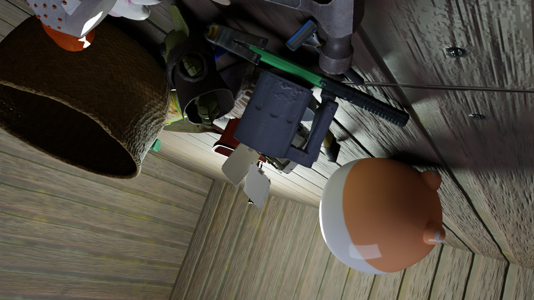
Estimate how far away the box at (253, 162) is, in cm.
74.5
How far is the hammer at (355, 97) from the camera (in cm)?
52.7
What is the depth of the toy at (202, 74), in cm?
55.8
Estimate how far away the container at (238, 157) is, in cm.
89.0
